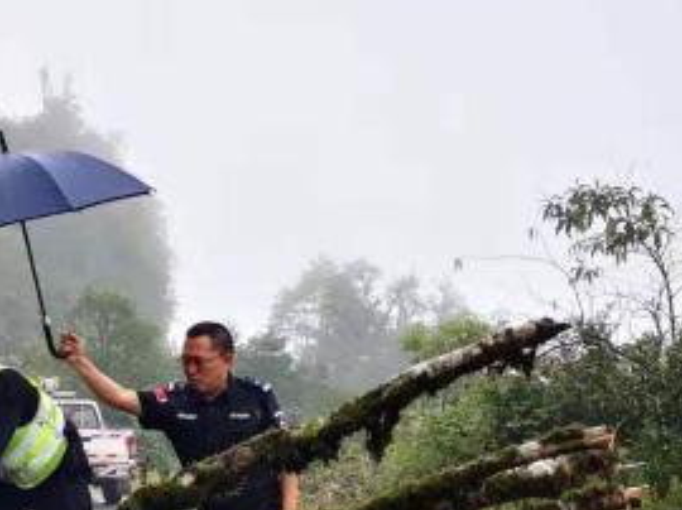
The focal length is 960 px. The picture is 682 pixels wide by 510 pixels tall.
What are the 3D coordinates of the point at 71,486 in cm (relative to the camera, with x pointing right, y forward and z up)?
(-117, 404, -101)

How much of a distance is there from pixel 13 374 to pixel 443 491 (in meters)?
1.96

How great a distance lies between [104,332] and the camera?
4018cm

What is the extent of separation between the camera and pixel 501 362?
8.99 feet

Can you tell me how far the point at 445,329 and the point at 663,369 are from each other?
23.2ft

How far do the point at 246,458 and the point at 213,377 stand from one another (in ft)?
5.77

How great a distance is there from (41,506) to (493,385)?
1128cm

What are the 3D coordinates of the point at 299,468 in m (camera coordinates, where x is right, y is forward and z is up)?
(-0.12, 2.86, -0.64)

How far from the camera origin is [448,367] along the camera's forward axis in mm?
2708

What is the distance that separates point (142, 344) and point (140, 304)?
121ft

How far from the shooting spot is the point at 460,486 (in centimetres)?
259

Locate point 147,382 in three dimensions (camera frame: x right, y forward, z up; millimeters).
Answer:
(-8420, 41321, -5548)

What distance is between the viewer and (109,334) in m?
40.1

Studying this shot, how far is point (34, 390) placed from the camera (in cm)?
389

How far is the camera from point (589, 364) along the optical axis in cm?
1374

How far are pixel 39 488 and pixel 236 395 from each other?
106cm

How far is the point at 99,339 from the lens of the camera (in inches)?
1561

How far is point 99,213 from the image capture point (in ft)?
245
